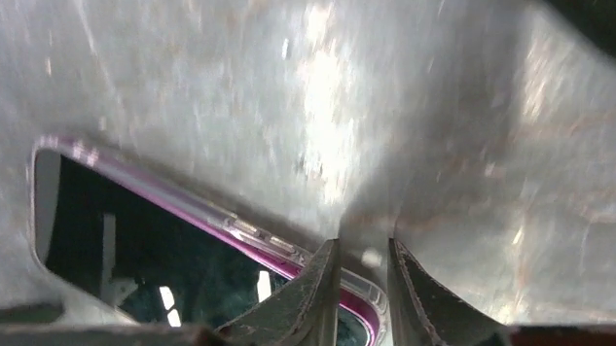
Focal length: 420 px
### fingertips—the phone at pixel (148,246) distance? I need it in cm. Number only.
9.2

